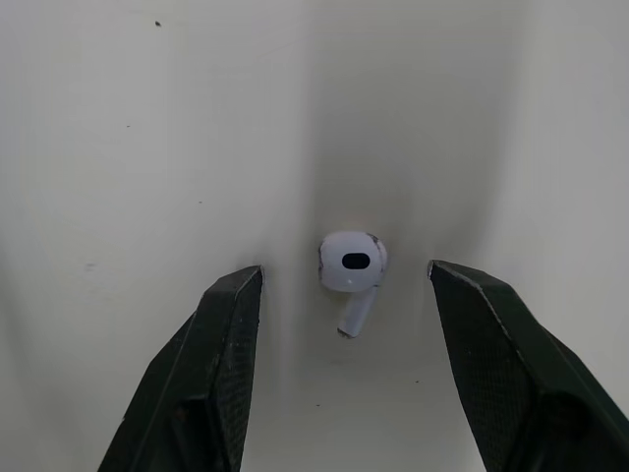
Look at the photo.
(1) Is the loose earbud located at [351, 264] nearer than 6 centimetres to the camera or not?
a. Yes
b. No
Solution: b.
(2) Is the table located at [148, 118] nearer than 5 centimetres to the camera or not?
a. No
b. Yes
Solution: a.
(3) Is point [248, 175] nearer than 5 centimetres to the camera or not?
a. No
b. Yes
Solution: a.
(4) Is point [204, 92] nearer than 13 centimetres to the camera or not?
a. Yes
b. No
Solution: a.
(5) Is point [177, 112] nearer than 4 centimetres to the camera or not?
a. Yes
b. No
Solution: b.
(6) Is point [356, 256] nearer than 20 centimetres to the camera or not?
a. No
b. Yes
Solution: b.
